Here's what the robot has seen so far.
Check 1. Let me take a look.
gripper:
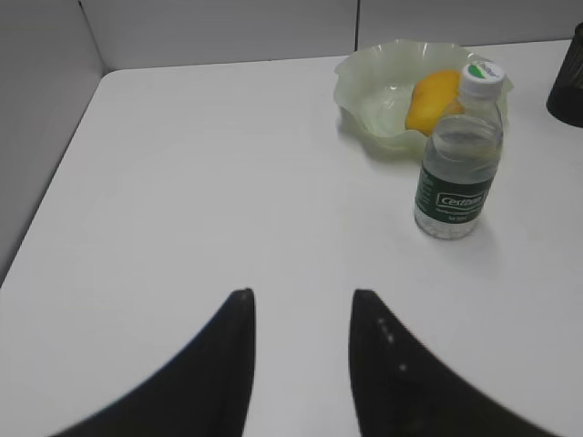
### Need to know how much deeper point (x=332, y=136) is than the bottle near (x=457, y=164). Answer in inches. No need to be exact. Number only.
7

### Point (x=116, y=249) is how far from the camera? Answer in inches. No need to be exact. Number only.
18

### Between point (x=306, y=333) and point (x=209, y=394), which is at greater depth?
point (x=306, y=333)

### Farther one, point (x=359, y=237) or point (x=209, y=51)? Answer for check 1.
point (x=209, y=51)

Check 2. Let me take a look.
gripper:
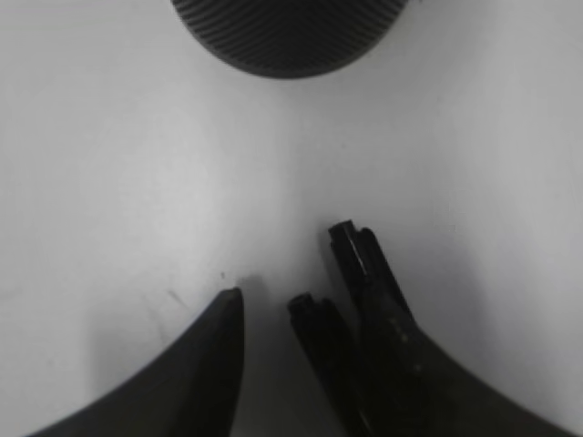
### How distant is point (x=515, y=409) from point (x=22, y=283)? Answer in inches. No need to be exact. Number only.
5

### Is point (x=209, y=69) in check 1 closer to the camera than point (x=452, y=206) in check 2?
no

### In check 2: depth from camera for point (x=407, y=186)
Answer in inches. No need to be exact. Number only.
5

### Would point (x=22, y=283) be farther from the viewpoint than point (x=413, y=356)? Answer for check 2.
yes

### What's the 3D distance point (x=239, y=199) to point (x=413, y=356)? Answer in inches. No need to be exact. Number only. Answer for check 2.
3

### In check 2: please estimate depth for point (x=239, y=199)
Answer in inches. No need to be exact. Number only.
5

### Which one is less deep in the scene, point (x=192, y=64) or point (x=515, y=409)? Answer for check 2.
point (x=515, y=409)

